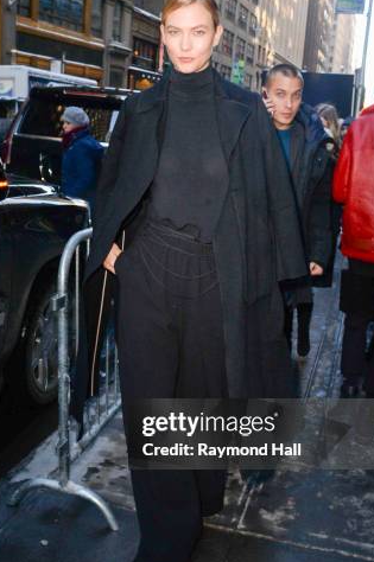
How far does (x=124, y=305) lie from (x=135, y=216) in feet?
1.16

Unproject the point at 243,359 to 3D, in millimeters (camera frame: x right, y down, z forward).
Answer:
(223, 309, 2533)

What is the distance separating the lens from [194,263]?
2469mm

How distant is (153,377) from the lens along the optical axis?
2601mm

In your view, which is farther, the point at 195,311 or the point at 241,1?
the point at 241,1

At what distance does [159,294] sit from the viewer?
8.22 feet

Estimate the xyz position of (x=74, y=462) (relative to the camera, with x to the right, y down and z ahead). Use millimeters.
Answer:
(-614, 992, 3502)

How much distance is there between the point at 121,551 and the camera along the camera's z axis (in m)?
2.79

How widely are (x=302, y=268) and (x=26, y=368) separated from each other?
2282mm

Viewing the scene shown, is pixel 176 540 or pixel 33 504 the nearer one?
pixel 176 540

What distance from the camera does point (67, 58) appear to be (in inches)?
1247

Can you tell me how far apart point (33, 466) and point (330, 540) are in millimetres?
1621

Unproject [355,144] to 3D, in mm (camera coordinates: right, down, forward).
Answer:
(921, -748, 3604)

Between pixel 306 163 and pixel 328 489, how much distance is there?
202cm

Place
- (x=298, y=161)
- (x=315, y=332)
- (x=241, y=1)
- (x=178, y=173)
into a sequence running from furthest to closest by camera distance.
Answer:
(x=241, y=1)
(x=315, y=332)
(x=298, y=161)
(x=178, y=173)

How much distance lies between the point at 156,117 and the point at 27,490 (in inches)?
73.0

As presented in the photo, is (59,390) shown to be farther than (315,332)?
No

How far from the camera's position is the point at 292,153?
13.9 ft

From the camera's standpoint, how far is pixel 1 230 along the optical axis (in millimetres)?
3727

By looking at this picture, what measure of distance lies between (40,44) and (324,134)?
1092 inches

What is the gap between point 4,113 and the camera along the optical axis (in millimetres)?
19488

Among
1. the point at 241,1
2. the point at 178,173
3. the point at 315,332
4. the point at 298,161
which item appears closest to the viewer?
the point at 178,173

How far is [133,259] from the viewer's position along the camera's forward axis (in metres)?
2.53
